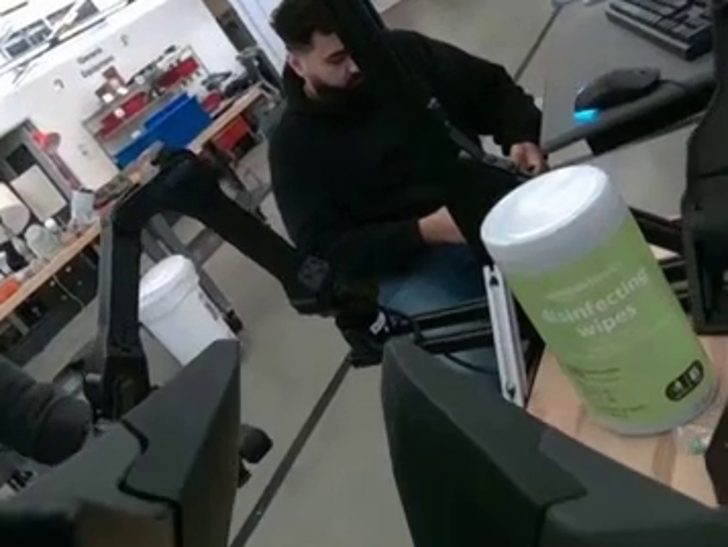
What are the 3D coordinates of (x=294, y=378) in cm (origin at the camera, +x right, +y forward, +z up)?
(-31.2, 292.4, -46.1)

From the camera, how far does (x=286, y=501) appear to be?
2.247m

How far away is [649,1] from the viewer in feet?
4.005

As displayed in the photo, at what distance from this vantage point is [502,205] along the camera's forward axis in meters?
0.590

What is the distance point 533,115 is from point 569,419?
1.009 m

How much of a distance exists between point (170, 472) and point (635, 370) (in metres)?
0.559

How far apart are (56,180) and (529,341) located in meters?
2.896

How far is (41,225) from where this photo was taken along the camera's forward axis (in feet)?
9.834

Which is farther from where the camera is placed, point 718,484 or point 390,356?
point 718,484

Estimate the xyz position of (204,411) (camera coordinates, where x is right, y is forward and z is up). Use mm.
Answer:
(-19, 76, -16)

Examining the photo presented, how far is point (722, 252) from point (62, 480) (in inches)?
12.80

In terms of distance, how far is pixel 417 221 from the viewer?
129.1 cm

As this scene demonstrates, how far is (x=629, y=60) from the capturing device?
113.1 cm

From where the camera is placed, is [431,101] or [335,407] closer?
[431,101]

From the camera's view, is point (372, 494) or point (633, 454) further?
point (372, 494)

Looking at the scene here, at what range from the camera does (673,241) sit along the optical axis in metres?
0.654

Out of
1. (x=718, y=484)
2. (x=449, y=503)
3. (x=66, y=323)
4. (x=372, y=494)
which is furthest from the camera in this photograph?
(x=66, y=323)

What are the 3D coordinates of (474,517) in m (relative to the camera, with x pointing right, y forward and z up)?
(0.011, 0.075, -0.026)

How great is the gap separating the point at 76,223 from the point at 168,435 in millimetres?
3385

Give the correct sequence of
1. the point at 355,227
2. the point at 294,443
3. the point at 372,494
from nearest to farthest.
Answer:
the point at 355,227 < the point at 372,494 < the point at 294,443

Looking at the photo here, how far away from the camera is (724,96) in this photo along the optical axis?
1.077 ft

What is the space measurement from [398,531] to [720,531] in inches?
77.28

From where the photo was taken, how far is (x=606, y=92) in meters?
1.022
